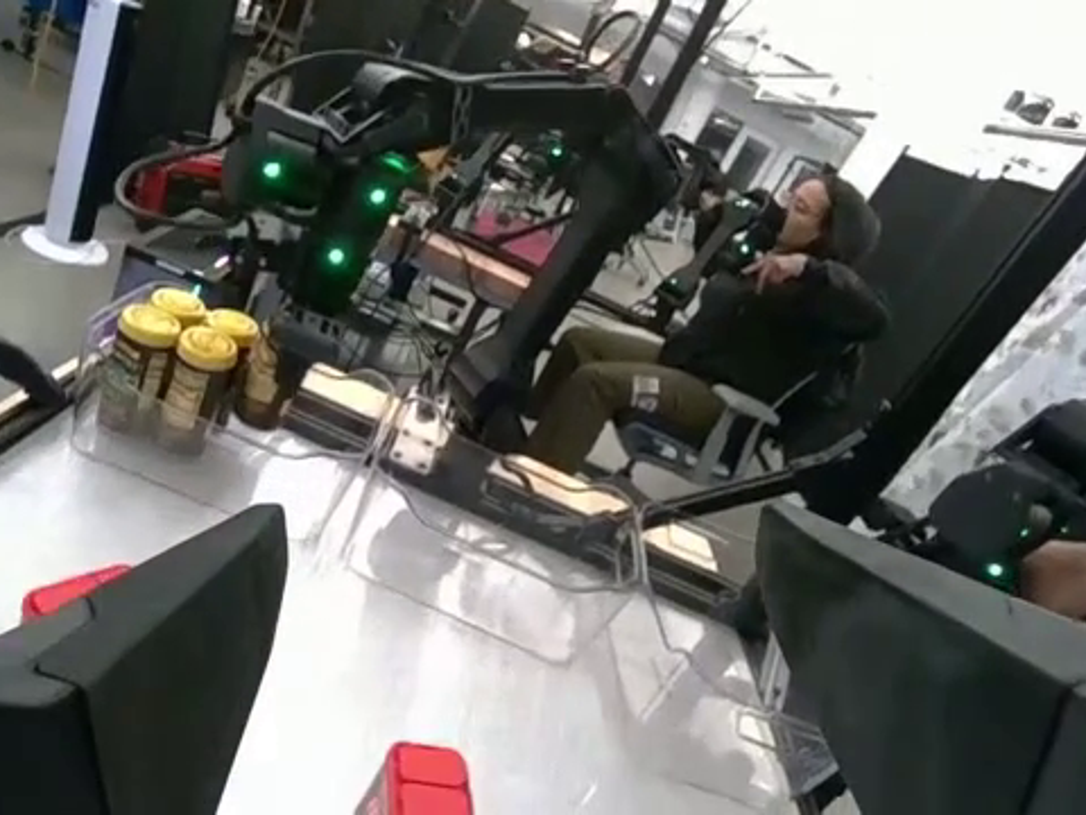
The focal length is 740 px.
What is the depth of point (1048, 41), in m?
3.565
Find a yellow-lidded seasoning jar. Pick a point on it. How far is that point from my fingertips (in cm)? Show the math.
Where the fingertips would meet: pixel (529, 541), depth ≈ 11.0 cm
Yellow-lidded seasoning jar: pixel (193, 399), depth ≈ 63.4 cm
Forward = object depth − fingertip depth = 63.4 − 11.0 = 52.4 cm
Right of the fingertips ≈ -24.2 cm
Down from the fingertips ≈ -3.1 cm
Total distance = √(forward² + right² + down²) = √(52.4² + (-24.2)² + (-3.1)²) = 57.8 cm
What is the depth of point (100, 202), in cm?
289.6
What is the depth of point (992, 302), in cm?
64.9
